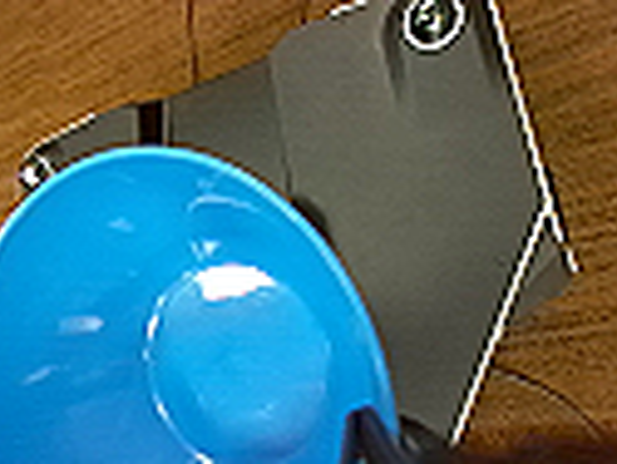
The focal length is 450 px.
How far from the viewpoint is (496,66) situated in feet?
1.320

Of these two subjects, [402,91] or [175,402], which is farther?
[402,91]

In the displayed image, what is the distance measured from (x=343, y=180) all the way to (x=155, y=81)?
1.459 feet

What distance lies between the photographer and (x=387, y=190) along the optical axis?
42.9cm

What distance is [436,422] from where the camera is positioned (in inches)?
14.84

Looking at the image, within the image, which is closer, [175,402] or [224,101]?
[175,402]

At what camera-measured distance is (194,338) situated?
19.0 cm

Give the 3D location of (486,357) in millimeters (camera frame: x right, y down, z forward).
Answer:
(145, 103, 363)

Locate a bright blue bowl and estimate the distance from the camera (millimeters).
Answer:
(175, 323), 195 millimeters

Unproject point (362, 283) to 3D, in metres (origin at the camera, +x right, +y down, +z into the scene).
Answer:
(0.052, 0.050, 0.427)

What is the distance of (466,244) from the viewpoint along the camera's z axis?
390mm

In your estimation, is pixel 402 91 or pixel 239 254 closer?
pixel 239 254

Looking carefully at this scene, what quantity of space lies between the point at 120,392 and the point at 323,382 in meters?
0.087

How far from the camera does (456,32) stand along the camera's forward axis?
412mm

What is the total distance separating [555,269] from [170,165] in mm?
374

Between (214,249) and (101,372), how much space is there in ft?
0.227

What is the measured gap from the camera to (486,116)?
1.319 feet

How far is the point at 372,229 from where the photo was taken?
43.0cm
